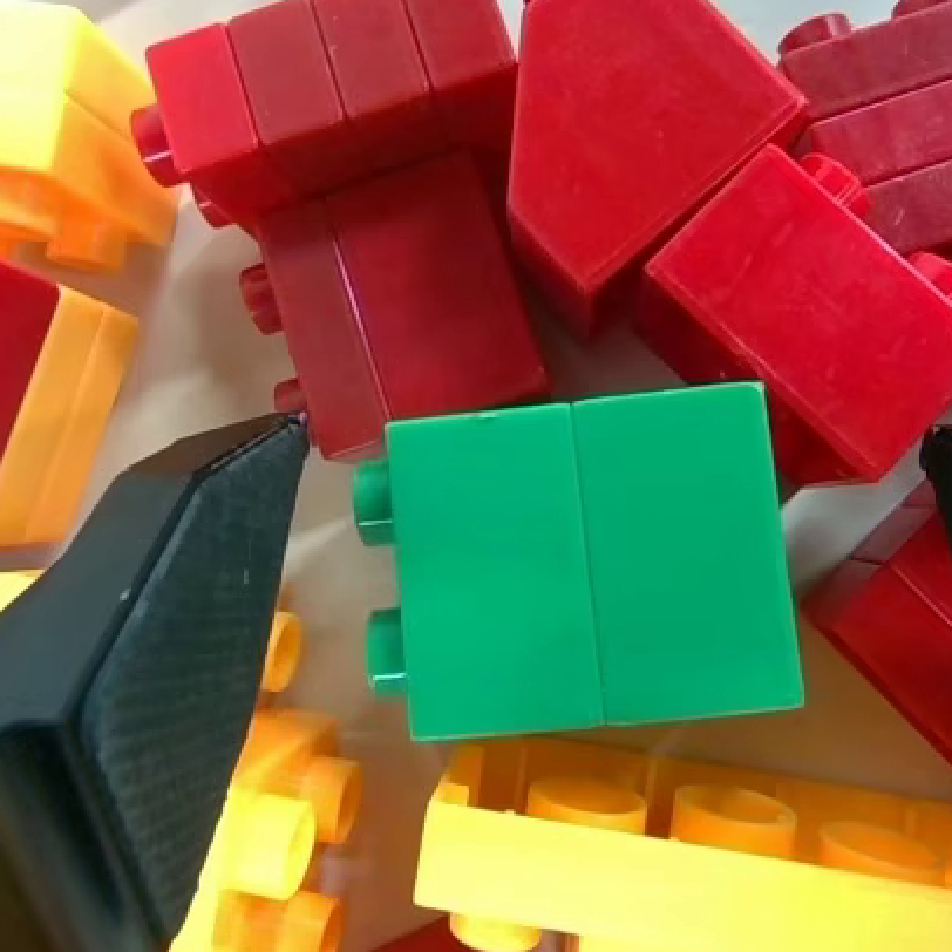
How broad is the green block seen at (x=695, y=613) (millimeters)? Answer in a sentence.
It measures about 18 millimetres.
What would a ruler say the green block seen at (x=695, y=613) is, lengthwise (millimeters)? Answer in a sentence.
It measures roughly 30 millimetres.
